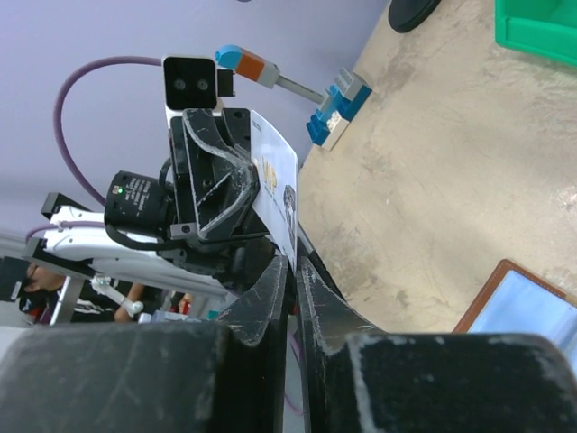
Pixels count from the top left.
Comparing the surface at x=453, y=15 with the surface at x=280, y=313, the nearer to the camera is the surface at x=280, y=313.
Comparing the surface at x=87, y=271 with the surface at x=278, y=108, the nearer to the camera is the surface at x=87, y=271.
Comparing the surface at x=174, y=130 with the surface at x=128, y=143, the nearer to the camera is the surface at x=174, y=130.
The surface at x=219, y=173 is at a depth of 23.9 centimetres.
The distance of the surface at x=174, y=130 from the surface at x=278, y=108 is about 47.1 centimetres.
